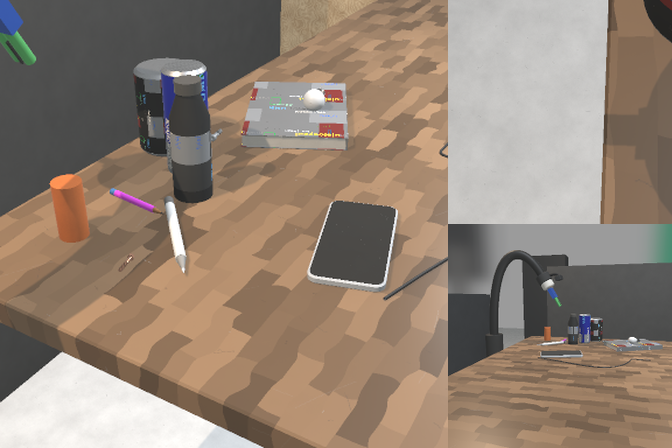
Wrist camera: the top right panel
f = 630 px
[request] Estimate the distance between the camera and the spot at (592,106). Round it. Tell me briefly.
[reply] I'd estimate 99 centimetres.
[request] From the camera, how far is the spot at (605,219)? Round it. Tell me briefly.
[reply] Approximately 30 centimetres.
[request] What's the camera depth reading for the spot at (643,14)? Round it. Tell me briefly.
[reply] About 34 centimetres from the camera.
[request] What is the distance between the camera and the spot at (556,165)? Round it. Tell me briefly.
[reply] About 96 centimetres from the camera.
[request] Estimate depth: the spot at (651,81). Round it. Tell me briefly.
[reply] Estimated at 32 centimetres.
